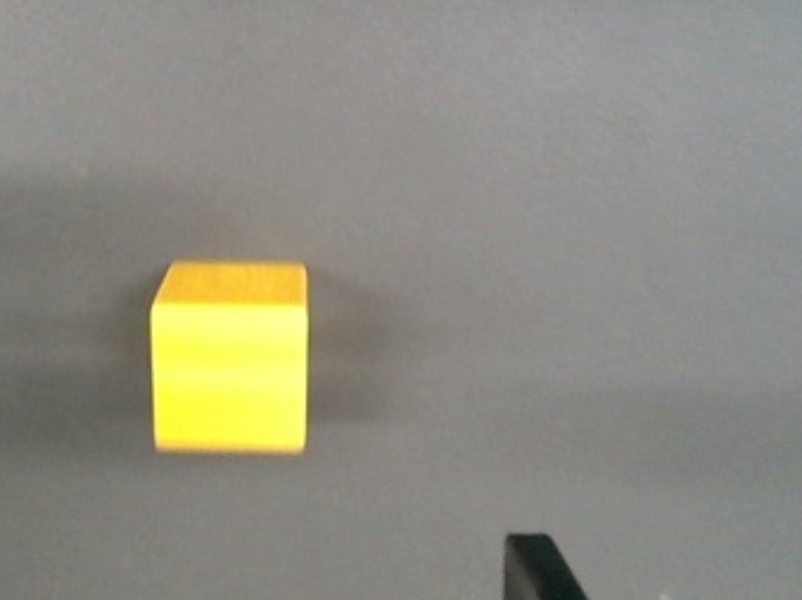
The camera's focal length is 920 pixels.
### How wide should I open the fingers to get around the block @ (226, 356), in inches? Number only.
2.0

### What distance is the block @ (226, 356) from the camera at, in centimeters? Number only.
28.8

